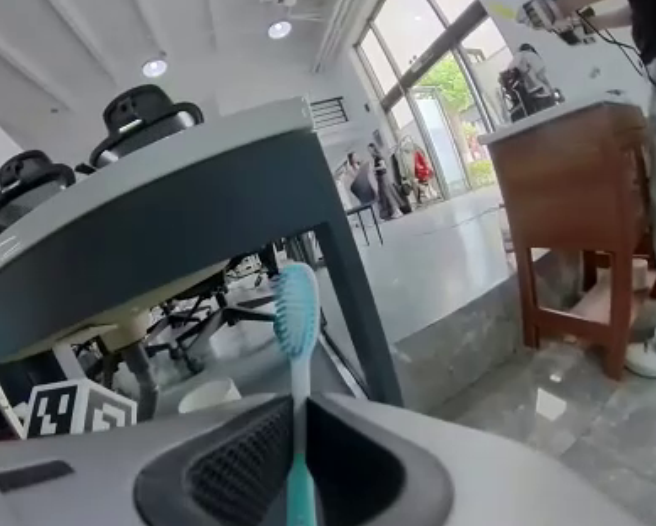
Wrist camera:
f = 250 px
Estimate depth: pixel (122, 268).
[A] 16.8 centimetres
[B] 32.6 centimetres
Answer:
A
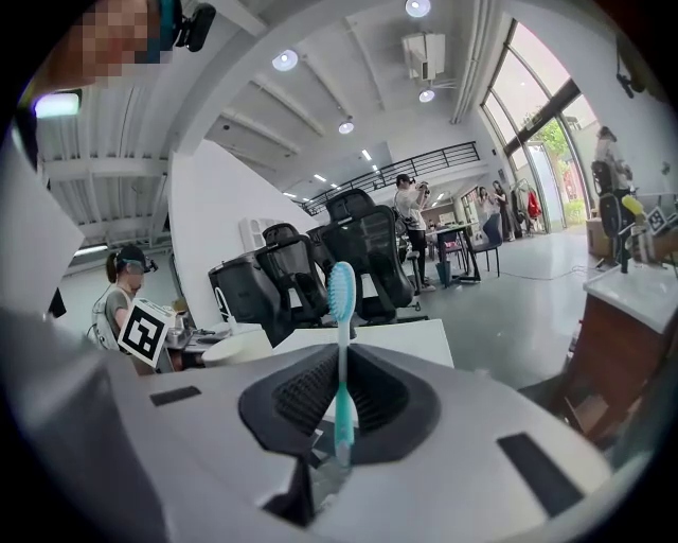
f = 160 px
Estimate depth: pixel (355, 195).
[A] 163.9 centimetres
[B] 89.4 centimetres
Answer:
B
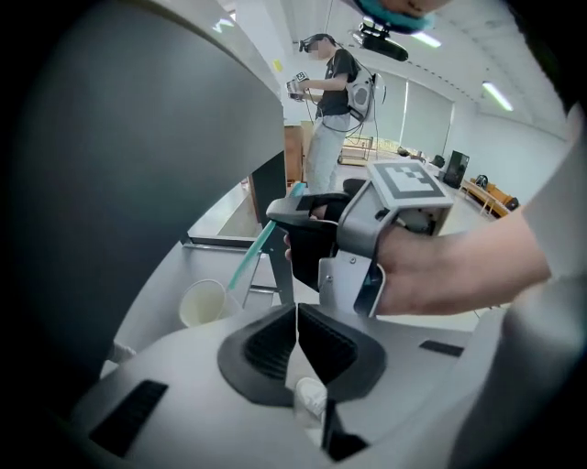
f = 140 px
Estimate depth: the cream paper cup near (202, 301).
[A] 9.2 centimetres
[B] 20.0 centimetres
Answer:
B
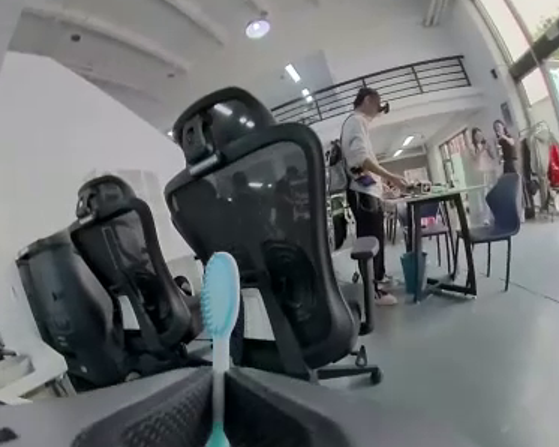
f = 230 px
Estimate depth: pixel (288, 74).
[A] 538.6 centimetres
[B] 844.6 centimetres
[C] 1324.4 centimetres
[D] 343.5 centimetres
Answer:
A
